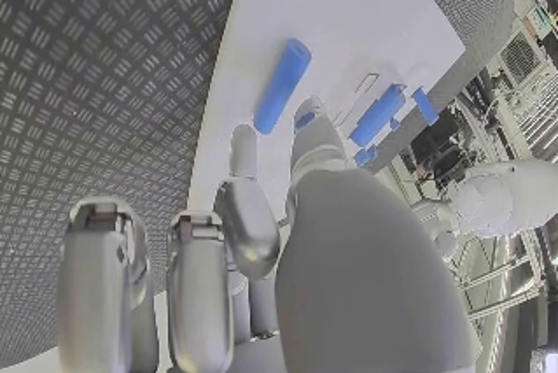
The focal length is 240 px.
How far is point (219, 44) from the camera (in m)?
0.107
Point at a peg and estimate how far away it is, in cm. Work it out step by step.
Pixel: (282, 84)
Edges: (261, 133), (301, 42)
Size in pixels = √((301 − 261)² + (133 − 42)²) = 99 px
Actual size ≈ 5.5 cm
Distance from the camera = focal length × actual size ÷ size in pixels = 240 × 5.5 ÷ 99 = 13.3 cm
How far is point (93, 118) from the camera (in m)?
0.089
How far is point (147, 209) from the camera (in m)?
0.179
